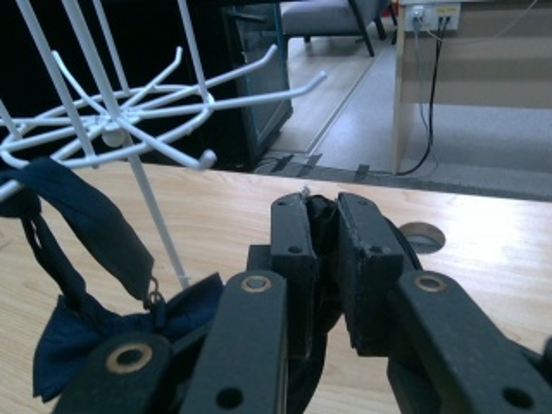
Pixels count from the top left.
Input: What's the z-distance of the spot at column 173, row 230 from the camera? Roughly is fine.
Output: 45 centimeters.
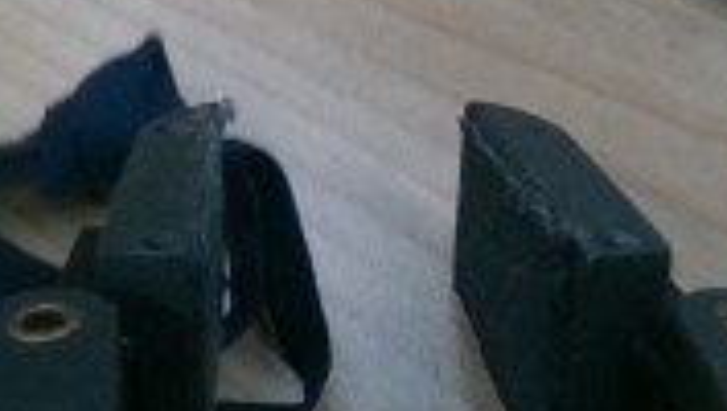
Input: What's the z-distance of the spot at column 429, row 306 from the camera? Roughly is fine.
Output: 12 centimeters.
